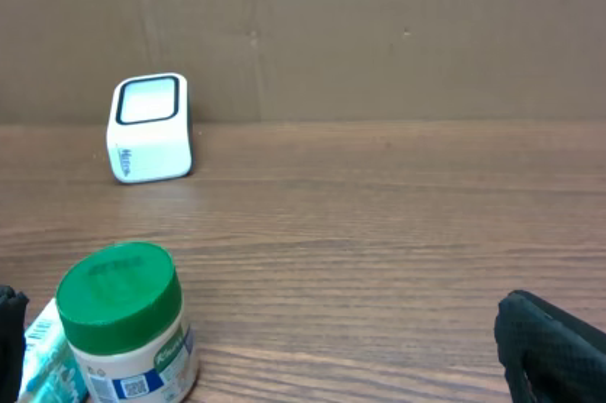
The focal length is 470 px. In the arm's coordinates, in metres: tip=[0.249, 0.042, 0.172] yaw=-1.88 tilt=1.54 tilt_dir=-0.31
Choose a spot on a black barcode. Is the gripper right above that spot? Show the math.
Black barcode: pixel (137, 381)
Spot straight below the gripper: below the picture
Offset right in the picture ≈ -0.088 m
Offset up in the picture ≈ 0.099 m
Picture right, in the arm's axes = (cos(yaw), sin(yaw)) = (cos(-1.88), sin(-1.88)) = (-0.304, -0.953)
Picture up, in the arm's axes = (-sin(yaw), cos(yaw)) = (0.953, -0.304)
Move = offset right × picture right + offset up × picture up = -0.088 × (-0.304, -0.953) + 0.099 × (0.953, -0.304) = (0.121, 0.054) m
Goal = tip + move = (0.249, 0.042) + (0.121, 0.054) = (0.370, 0.096) m
Length of the move = √(0.121² + 0.054²) = 0.133 m
Lined up (within 0.02 m)? 0.133 ≥ 0.02, so no
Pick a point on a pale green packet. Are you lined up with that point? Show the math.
Pale green packet: pixel (52, 381)
Spot straight below the gripper: below the picture
Offset right in the picture ≈ -0.139 m
Offset up in the picture ≈ 0.105 m
Picture right, in the arm's axes = (cos(yaw), sin(yaw)) = (cos(-1.88), sin(-1.88)) = (-0.304, -0.953)
Picture up, in the arm's axes = (-sin(yaw), cos(yaw)) = (0.953, -0.304)
Move = offset right × picture right + offset up × picture up = -0.139 × (-0.304, -0.953) + 0.105 × (0.953, -0.304) = (0.142, 0.101) m
Goal = tip + move = (0.249, 0.042) + (0.142, 0.101) = (0.391, 0.143) m
Length of the move = √(0.142² + 0.101²) = 0.174 m
Lined up (within 0.02 m)? 0.174 ≥ 0.02, so no
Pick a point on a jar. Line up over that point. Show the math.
Jar: pixel (121, 299)
Spot straight below the gripper: below the picture
Offset right in the picture ≈ -0.092 m
Offset up in the picture ≈ 0.117 m
Picture right, in the arm's axes = (cos(yaw), sin(yaw)) = (cos(-1.88), sin(-1.88)) = (-0.304, -0.953)
Picture up, in the arm's axes = (-sin(yaw), cos(yaw)) = (0.953, -0.304)
Move = offset right × picture right + offset up × picture up = -0.092 × (-0.304, -0.953) + 0.117 × (0.953, -0.304) = (0.139, 0.052) m
Goal = tip + move = (0.249, 0.042) + (0.139, 0.052) = (0.388, 0.094) m
Length of the move = √(0.139² + 0.052²) = 0.148 m
Lined up before the move (within 0.02 m)? 0.148 ≥ 0.02, so no
